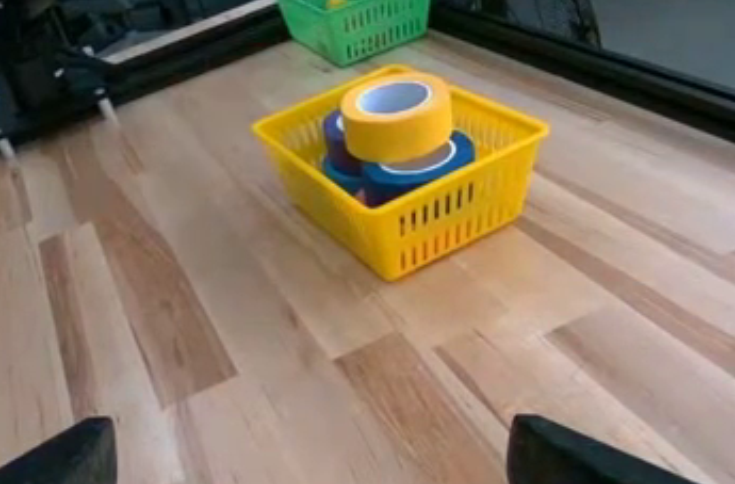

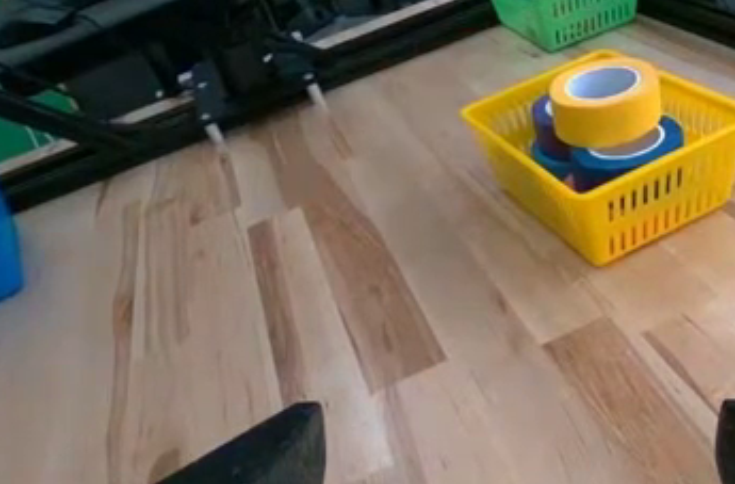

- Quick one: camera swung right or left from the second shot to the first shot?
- Right
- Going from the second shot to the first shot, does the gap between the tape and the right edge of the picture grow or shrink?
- Grow
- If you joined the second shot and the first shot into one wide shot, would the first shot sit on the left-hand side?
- No
